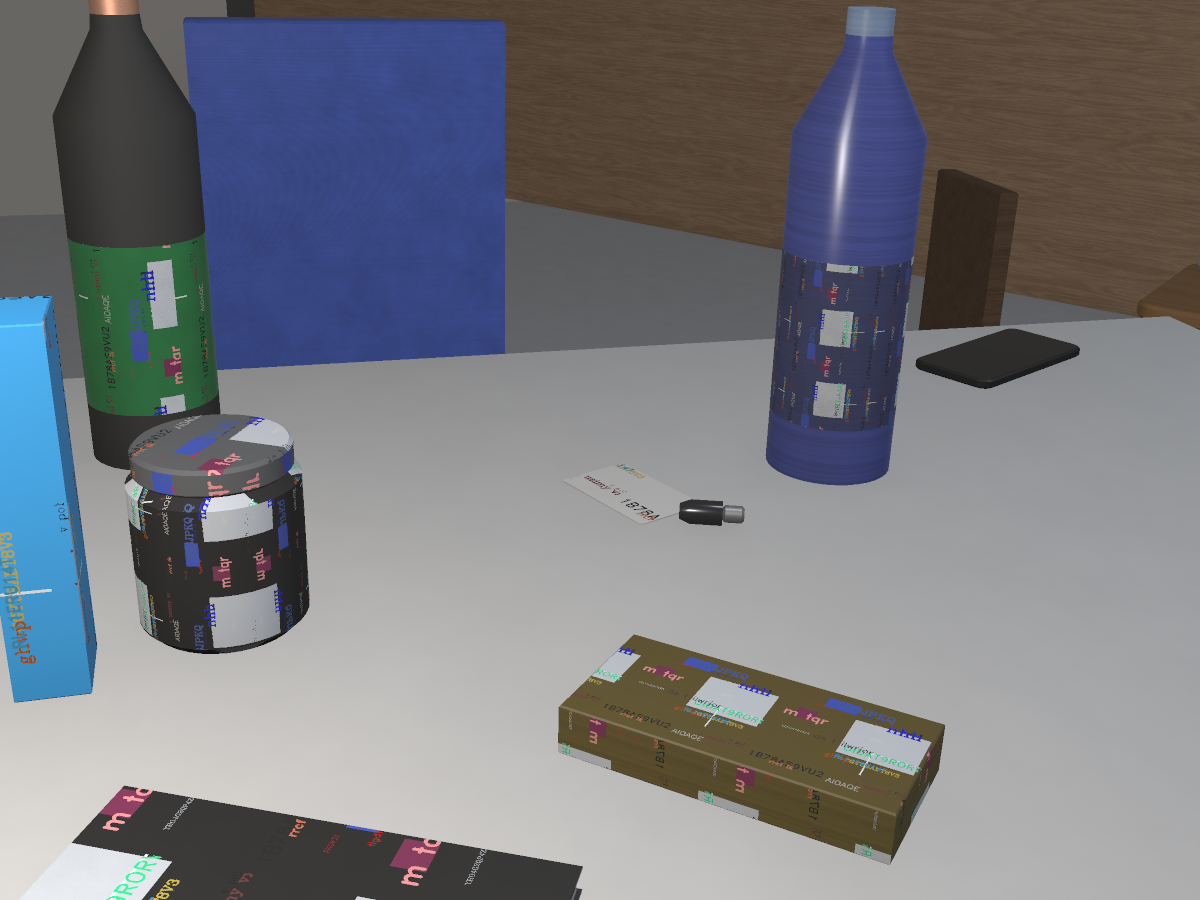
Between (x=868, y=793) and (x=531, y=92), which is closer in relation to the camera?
(x=868, y=793)

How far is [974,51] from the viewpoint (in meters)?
4.133

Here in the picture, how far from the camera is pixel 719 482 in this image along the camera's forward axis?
934 mm

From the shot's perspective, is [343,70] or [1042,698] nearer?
[1042,698]

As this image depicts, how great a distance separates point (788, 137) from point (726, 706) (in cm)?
417.3

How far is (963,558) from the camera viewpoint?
32.90 inches

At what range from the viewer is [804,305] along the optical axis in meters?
0.900

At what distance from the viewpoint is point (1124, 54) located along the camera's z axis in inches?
152.84

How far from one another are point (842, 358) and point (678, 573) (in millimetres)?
200

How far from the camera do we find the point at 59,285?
406.3cm

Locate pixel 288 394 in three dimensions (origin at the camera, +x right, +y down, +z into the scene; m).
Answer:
(-0.247, -0.044, 1.071)

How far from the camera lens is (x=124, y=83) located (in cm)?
84.1

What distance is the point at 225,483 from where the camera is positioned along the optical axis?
671mm

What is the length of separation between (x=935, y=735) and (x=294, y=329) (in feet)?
6.002

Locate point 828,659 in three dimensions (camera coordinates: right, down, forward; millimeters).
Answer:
(121, 111, 720)

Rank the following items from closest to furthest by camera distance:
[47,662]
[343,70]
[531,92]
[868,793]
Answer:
[868,793], [47,662], [343,70], [531,92]

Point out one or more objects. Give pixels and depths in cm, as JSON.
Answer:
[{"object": "box", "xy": [40, 515], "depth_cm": 62.8}, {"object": "phone", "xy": [997, 358], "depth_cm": 118.2}]

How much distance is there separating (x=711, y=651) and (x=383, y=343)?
169.0cm
